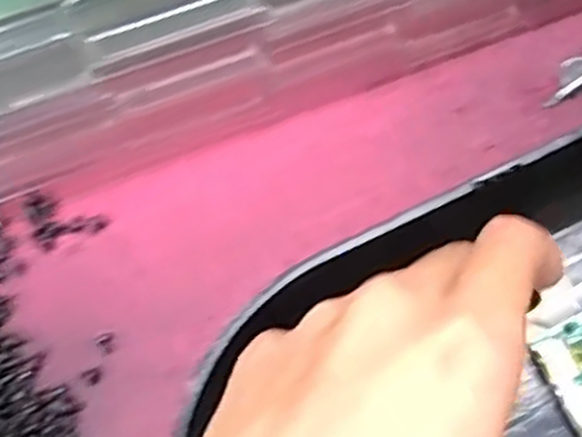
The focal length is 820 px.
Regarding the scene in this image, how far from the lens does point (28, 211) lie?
29.3 centimetres

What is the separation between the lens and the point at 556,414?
250 mm

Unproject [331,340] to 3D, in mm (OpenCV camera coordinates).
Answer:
(10, 29, 195)

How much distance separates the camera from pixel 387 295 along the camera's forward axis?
19.4 centimetres

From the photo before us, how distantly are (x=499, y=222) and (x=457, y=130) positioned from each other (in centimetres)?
7.7

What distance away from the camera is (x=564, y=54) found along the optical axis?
298 millimetres

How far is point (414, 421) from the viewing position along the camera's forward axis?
0.18 m

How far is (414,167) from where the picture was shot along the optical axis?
0.936 ft

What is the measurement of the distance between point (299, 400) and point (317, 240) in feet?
0.31

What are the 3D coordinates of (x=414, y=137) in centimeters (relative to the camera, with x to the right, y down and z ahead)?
(4.5, -2.9, 28.8)

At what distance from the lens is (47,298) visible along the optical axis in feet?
0.92

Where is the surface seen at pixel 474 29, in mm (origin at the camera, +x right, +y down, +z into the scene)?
(68, -70, 297)

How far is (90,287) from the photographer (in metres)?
0.28

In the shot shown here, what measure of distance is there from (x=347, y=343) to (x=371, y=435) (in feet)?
0.08

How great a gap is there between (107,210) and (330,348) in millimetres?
122

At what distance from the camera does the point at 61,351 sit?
0.28 metres

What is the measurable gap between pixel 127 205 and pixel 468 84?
12.8 cm
